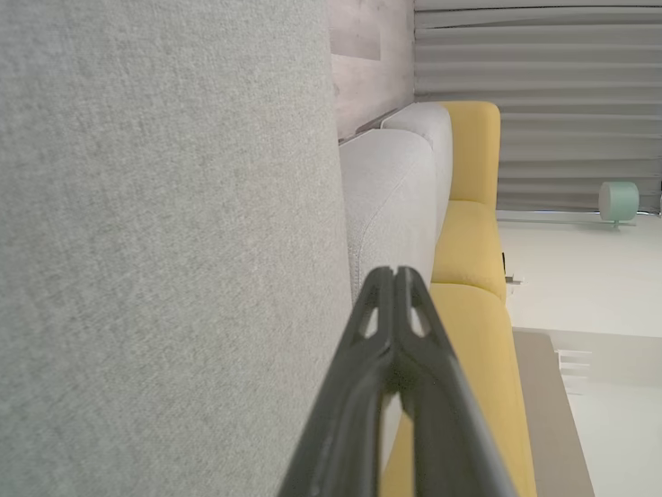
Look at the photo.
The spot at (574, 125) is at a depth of 314 cm.
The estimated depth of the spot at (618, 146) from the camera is 310 cm.
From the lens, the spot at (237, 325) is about 21 cm away.
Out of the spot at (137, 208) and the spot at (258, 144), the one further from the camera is the spot at (258, 144).
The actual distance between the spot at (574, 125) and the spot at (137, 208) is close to 368 cm.
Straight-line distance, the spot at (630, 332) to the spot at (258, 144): 212 cm.
